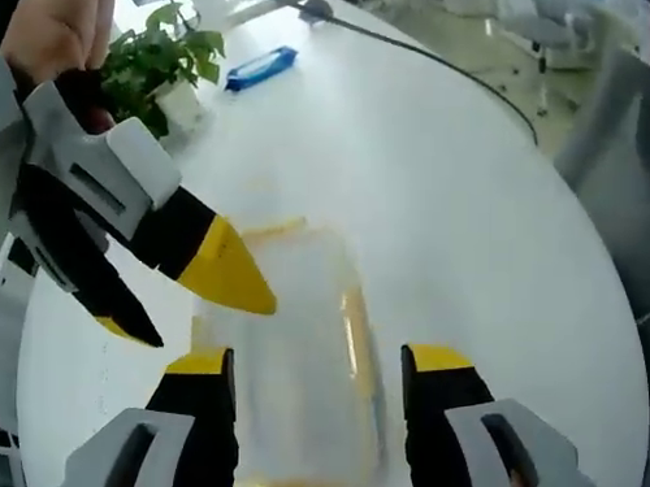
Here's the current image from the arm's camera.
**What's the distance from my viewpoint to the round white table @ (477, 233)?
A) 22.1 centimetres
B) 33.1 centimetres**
A

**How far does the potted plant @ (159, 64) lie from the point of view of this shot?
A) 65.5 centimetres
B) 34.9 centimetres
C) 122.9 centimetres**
B

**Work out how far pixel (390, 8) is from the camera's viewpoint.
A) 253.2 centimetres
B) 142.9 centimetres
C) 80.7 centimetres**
A

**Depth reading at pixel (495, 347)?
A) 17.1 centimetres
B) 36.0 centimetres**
A

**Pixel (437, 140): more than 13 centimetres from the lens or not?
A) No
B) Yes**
B

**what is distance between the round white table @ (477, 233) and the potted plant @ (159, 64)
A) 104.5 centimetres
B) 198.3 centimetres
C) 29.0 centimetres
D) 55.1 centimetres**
D

